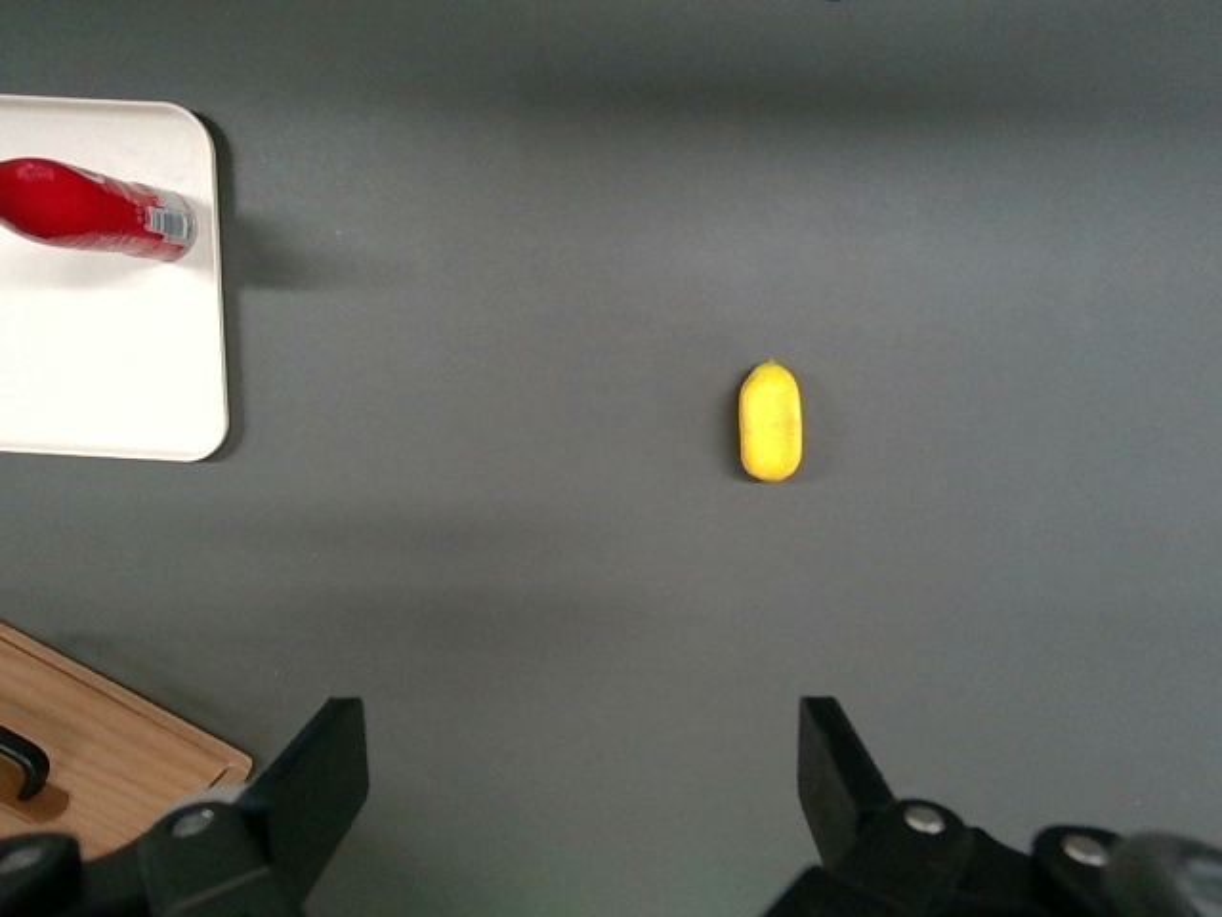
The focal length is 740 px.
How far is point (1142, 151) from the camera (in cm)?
53.5
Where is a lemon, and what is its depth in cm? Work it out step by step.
Location: (772, 419)
Edge pixels: (771, 362), (771, 482)
Span in pixels = 482 − 362 = 120 px
Actual span ≈ 8.8 cm
Depth = focal length × actual span / span in pixels = 740 × 8.8 / 120 = 54.3 cm
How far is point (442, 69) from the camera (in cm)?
53.3
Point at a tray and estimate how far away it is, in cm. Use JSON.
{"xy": [113, 365], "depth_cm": 57.6}
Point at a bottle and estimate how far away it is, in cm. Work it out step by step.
Location: (94, 207)
Edge pixels: (87, 250), (103, 177)
Span in pixels = √((103 − 87)² + (250 − 177)²) = 75 px
Actual span ≈ 4.7 cm
Depth = focal length × actual span / span in pixels = 740 × 4.7 / 75 = 46.4 cm
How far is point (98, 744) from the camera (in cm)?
56.9
